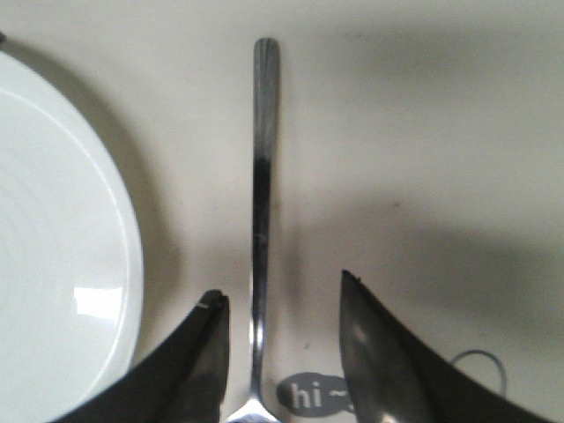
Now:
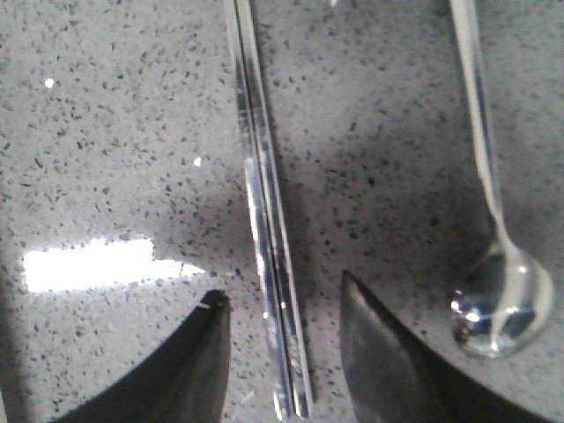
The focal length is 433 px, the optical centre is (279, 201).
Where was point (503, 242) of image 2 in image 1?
out of view
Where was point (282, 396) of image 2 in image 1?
out of view
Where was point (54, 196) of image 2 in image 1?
out of view
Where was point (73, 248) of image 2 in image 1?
out of view
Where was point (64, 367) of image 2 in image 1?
out of view
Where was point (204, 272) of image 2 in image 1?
out of view
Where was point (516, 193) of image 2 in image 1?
out of view
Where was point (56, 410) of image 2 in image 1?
out of view
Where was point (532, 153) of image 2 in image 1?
out of view
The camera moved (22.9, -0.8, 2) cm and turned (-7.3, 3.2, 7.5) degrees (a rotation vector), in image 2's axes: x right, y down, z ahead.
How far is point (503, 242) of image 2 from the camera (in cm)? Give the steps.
Match in image 1: out of view, so can't triangulate
Depth ≈ 15.9 cm
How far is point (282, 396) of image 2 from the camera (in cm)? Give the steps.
Match in image 1: out of view, so can't triangulate
Depth ≈ 16.5 cm
